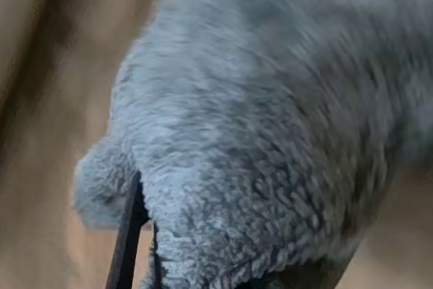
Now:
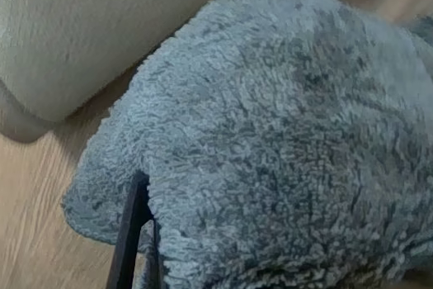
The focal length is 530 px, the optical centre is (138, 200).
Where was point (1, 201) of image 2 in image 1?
out of view
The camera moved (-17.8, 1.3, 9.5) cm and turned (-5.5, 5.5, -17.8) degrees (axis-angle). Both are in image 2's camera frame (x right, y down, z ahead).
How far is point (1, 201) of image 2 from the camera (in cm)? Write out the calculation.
In image 1: out of view, so can't triangulate
Estimated depth ≈ 49.0 cm
